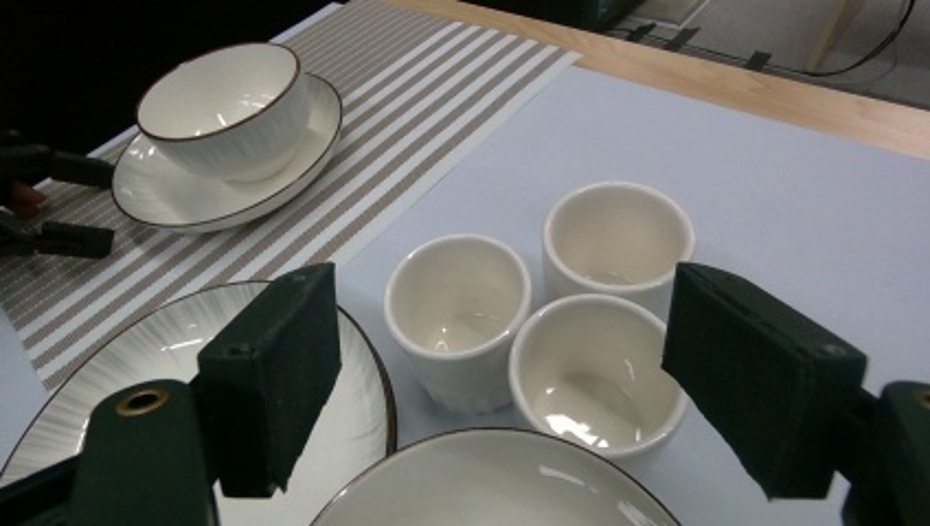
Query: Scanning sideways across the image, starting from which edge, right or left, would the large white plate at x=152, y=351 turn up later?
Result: Right
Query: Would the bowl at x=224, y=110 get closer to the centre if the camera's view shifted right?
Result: No
